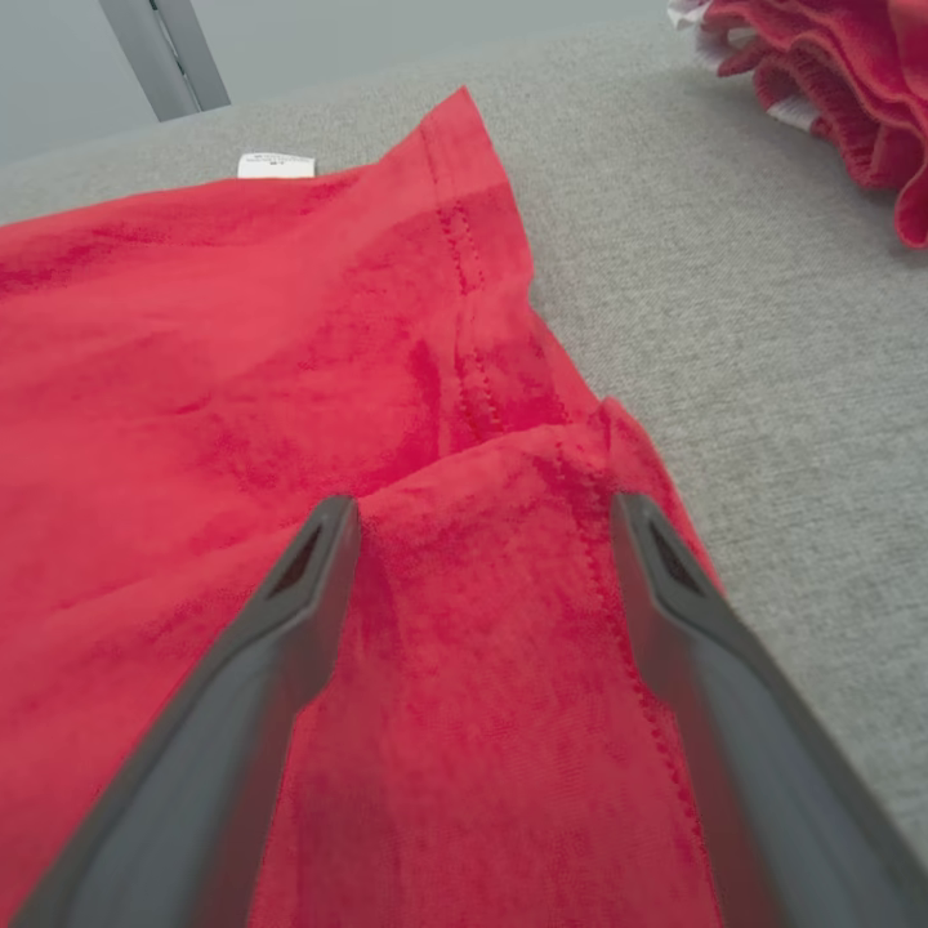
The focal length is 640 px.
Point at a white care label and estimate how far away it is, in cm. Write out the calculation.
Pixel: (263, 163)
Opposite edges: (237, 165), (313, 165)
Span in pixels = 313 − 237 = 76 px
True span ≈ 2.7 cm
Distance from the camera = focal length × true span / span in pixels = 640 × 2.7 / 76 = 22.7 cm
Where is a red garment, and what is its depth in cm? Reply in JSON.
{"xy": [75, 397], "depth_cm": 15.9}
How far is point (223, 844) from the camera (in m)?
0.06
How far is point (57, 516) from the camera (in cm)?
13.8
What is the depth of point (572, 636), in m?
0.11
